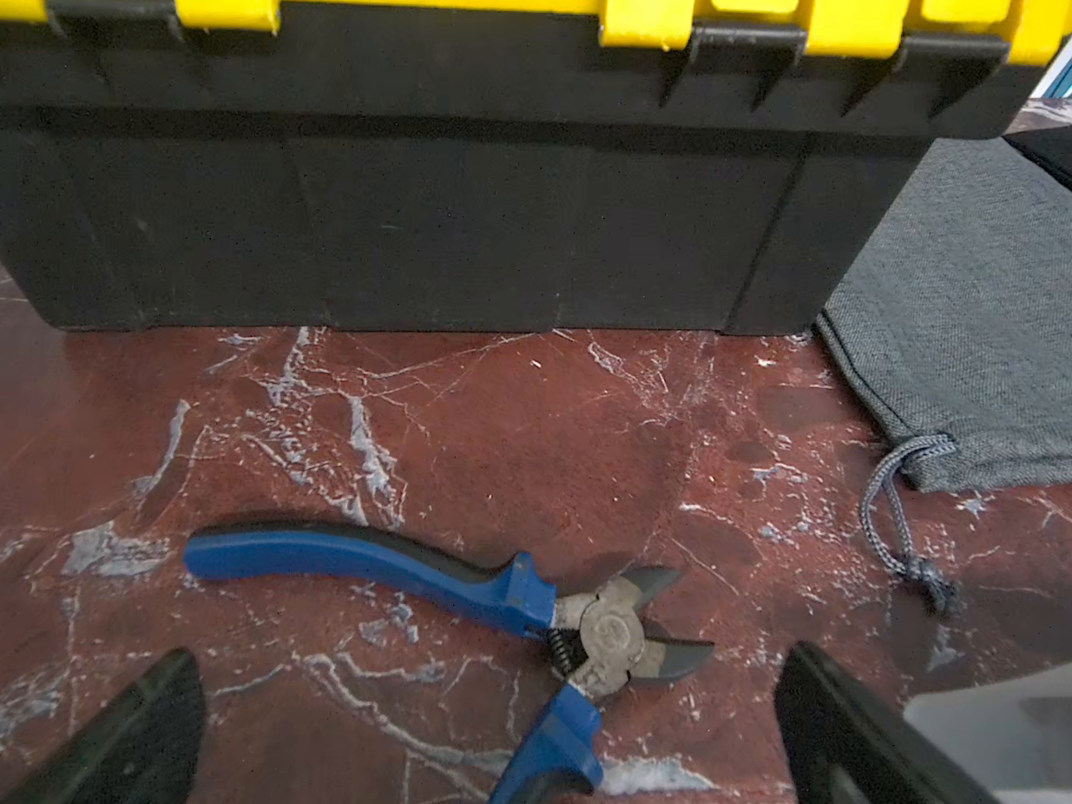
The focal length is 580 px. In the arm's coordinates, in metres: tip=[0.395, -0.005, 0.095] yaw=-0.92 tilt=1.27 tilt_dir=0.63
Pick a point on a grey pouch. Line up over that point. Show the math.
Grey pouch: pixel (1032, 355)
Spot straight below the gripper: (466, 784)
Gap right in the image: about 0.255 m
Gap up in the image: about 0.153 m
Image right, in the arm's axes = (cos(yaw), sin(yaw)) = (cos(-0.92), sin(-0.92)) = (0.606, -0.796)
Image up, in the arm's axes = (-sin(yaw), cos(yaw)) = (0.796, 0.606)
Move = gap right * image right + gap up * image up = 0.255 * (0.606, -0.796) + 0.153 * (0.796, 0.606) = (0.276, -0.110) m
Goal = tip + move = (0.395, -0.005) + (0.276, -0.110) = (0.671, -0.115) m
Length of the move = sqrt(0.276^2 + (-0.110)^2) = 0.297 m
Lined up already (within 0.02 m)? 0.297 >= 0.02, so no
